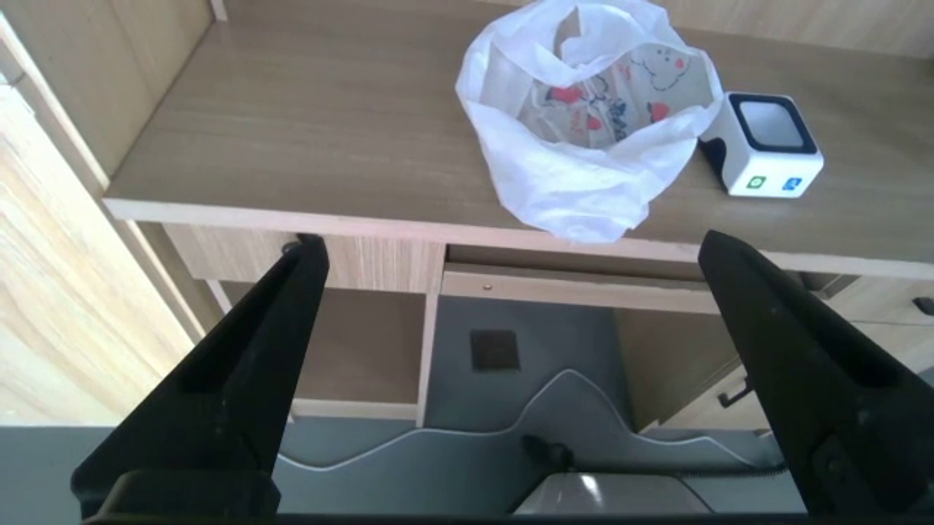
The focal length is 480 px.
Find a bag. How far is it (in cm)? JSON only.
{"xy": [591, 95], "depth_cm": 61.4}
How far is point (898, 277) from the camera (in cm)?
57.6
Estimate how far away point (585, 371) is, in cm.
117.1
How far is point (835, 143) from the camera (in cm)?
65.3
